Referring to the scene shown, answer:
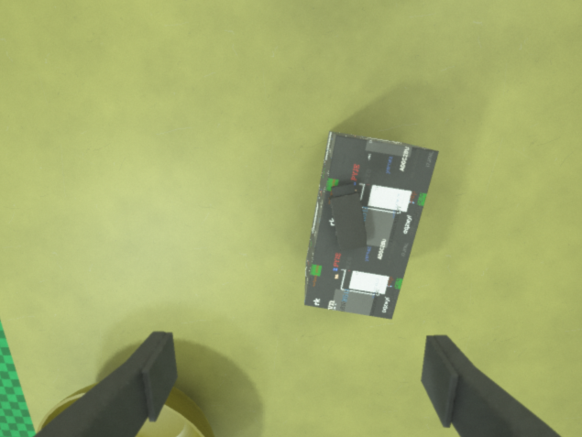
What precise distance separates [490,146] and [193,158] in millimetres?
258

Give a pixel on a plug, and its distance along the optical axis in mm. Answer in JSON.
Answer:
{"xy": [347, 216], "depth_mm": 211}

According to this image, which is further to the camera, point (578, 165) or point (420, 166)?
point (578, 165)

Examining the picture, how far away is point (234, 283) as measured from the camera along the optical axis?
33.0cm

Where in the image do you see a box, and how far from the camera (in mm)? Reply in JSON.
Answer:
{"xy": [386, 221], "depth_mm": 220}

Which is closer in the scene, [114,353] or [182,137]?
[182,137]

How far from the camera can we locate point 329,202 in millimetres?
218

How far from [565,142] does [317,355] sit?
30.0 cm

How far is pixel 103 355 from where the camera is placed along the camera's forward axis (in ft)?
1.195

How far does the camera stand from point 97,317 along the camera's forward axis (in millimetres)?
350

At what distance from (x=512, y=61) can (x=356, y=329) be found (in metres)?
0.272

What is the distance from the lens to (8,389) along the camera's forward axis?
1396 millimetres

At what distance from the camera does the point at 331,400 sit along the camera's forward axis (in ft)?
1.197

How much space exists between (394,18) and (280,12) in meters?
0.089

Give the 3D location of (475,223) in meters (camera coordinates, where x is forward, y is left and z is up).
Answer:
(0.298, -0.167, -0.004)

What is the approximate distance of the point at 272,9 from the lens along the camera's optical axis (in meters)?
0.258

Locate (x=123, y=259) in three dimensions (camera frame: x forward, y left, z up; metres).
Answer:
(0.329, 0.168, -0.042)

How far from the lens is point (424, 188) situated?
0.212 m

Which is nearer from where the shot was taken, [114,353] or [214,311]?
[214,311]
